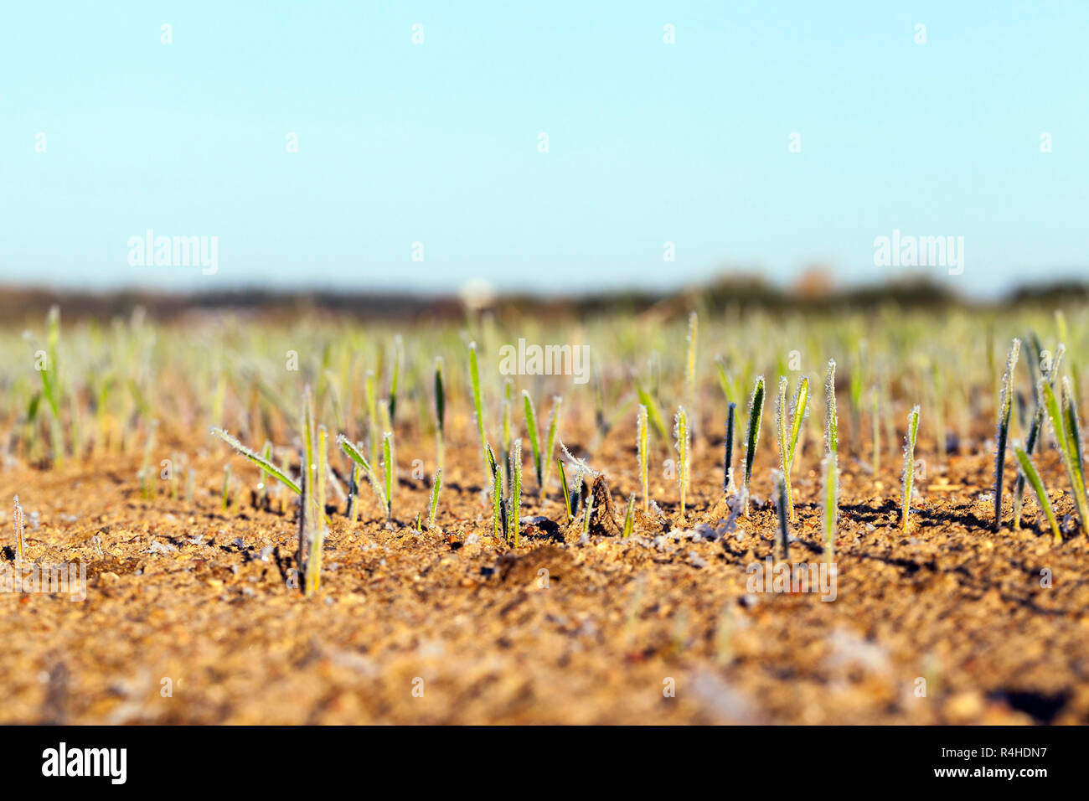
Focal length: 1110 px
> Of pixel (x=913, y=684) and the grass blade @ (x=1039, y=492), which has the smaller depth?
Pixel (x=913, y=684)
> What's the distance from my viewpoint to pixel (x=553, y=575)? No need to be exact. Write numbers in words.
Forty-nine centimetres
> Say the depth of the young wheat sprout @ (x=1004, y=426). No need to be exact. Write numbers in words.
Fifty-two centimetres
